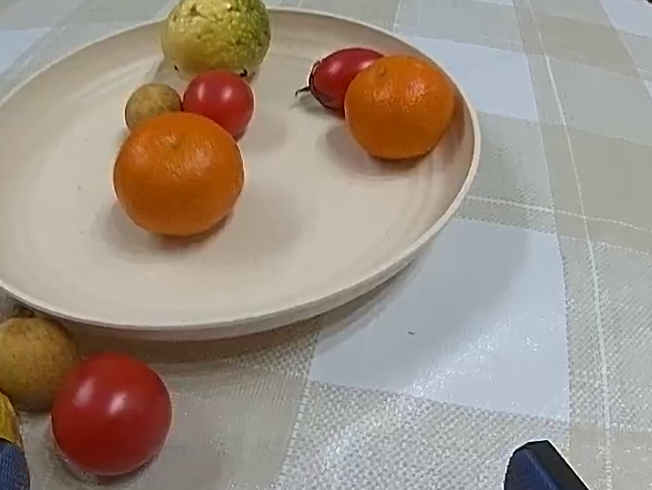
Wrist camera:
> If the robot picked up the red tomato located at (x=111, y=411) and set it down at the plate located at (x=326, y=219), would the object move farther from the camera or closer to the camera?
Farther
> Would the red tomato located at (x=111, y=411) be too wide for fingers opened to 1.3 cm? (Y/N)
Y
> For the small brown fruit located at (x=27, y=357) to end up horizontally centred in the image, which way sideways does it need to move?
Right
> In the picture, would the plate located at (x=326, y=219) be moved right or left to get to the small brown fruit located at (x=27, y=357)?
Left
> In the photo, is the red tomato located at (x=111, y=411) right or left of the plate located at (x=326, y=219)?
Left
